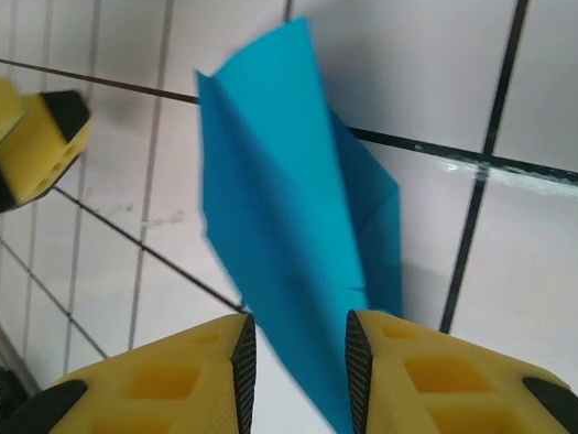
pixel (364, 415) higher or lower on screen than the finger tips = lower
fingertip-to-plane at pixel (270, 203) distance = 8.4 centimetres
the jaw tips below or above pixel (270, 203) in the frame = below
